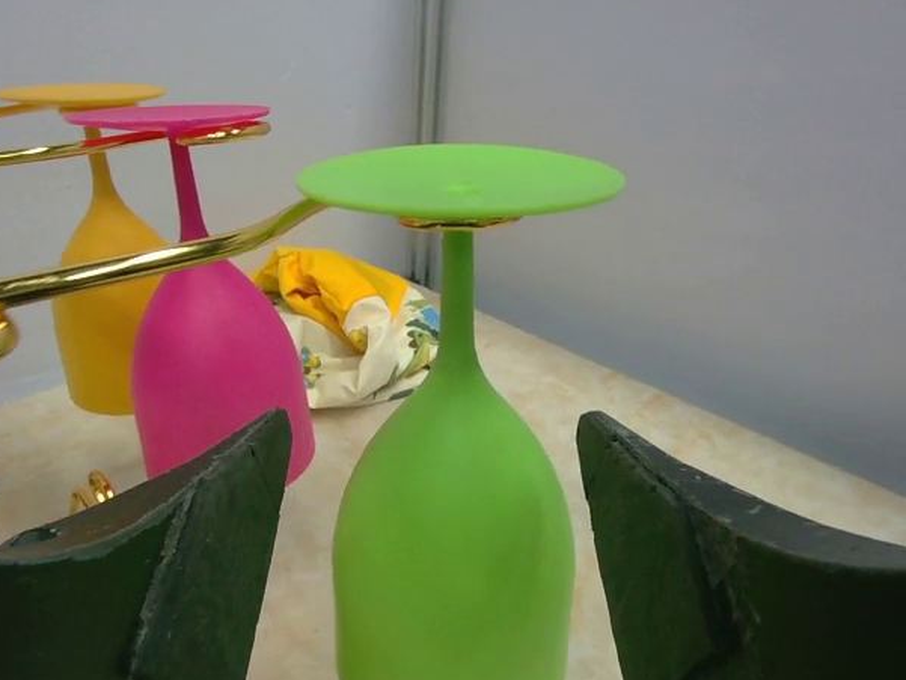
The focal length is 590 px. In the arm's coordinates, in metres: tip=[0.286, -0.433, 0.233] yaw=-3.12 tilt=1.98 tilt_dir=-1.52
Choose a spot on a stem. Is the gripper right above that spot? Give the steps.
Stem: pixel (187, 196)
Where the gripper would land: (435, 424)
Error right in the picture ≈ -0.103 m
Error up in the picture ≈ 0.109 m
Picture right, in the arm's axes = (cos(yaw), sin(yaw)) = (cos(-3.12), sin(-3.12)) = (-1.000, -0.022)
Picture up, in the arm's axes = (-sin(yaw), cos(yaw)) = (0.022, -1.000)
Move = error right × picture right + error up × picture up = -0.103 × (-1.000, -0.022) + 0.109 × (0.022, -1.000) = (0.105, -0.107) m
Target = tip + move = (0.286, -0.433) + (0.105, -0.107) = (0.391, -0.540) m
Distance to move = √(0.105² + (-0.107)²) = 0.150 m
Lined up (within 0.02 m)? 0.150 ≥ 0.02, so no
